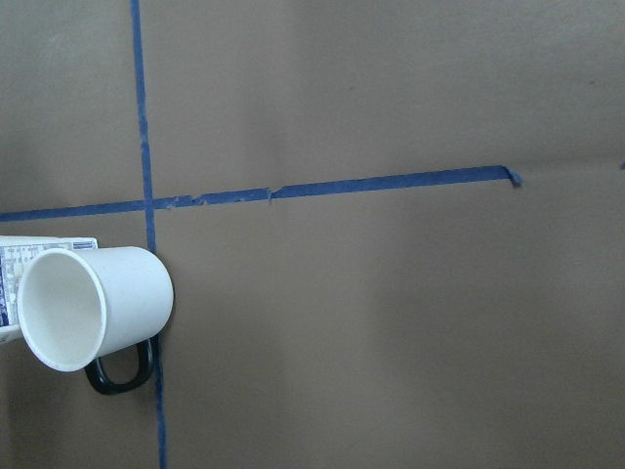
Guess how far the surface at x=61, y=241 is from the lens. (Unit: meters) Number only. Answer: 0.419
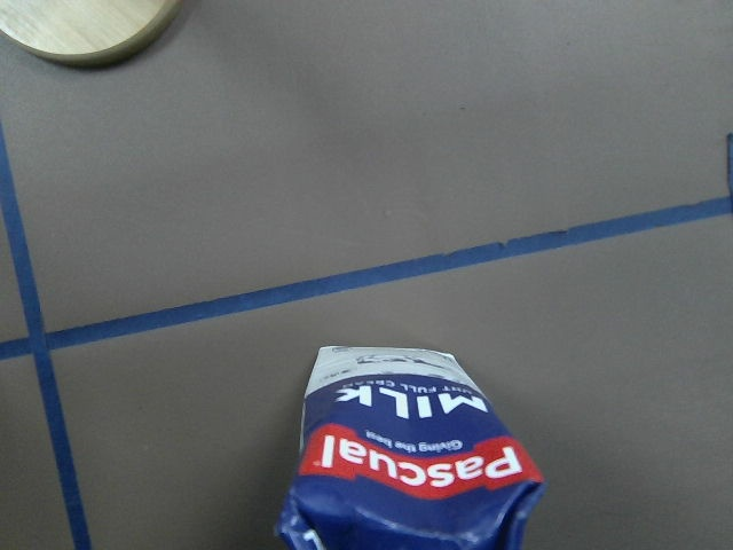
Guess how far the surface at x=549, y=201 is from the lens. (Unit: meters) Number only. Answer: 0.297
